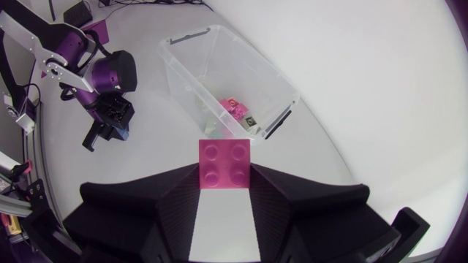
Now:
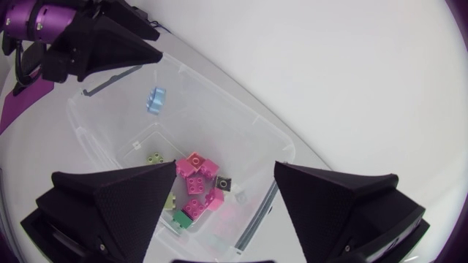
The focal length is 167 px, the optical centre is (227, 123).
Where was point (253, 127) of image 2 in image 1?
[276, 80]
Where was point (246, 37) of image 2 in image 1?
[277, 25]
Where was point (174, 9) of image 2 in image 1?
out of view
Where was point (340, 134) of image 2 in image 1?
[339, 109]
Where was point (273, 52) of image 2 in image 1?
[296, 39]
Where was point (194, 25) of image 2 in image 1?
[235, 8]
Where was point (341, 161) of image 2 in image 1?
[338, 134]
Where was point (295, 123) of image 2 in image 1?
[306, 96]
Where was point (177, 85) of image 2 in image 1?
[229, 49]
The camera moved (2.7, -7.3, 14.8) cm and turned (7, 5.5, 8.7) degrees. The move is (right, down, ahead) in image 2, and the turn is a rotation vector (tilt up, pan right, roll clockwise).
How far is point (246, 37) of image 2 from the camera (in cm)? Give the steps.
Match in image 1: (277, 25)
Lens distortion: too large to triangulate
Estimated depth ≈ 46.0 cm
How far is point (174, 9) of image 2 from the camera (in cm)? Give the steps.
Match in image 1: out of view, so can't triangulate
Estimated depth ≈ 59.4 cm
